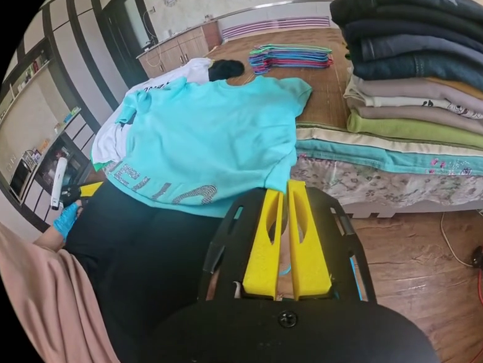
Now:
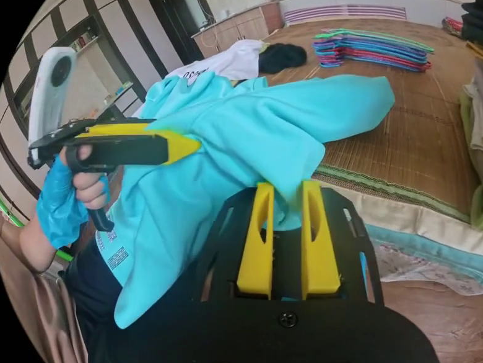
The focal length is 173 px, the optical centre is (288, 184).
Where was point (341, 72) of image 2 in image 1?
[271, 76]
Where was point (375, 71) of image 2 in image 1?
[292, 73]
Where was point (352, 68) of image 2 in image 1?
[276, 73]
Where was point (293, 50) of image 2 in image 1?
[234, 64]
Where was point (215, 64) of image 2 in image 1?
[174, 78]
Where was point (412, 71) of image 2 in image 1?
[319, 68]
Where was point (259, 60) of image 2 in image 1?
[208, 74]
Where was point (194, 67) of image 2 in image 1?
[152, 83]
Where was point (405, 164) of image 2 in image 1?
[305, 114]
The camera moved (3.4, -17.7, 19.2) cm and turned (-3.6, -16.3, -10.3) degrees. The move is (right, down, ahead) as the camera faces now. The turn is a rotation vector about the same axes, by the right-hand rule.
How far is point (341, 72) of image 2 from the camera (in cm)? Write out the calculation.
In image 1: (271, 76)
Lens distortion: too large to triangulate
Estimated depth ~ 46.8 cm
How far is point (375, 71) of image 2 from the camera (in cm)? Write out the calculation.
In image 1: (292, 73)
Lens distortion: too large to triangulate
Estimated depth ~ 43.6 cm
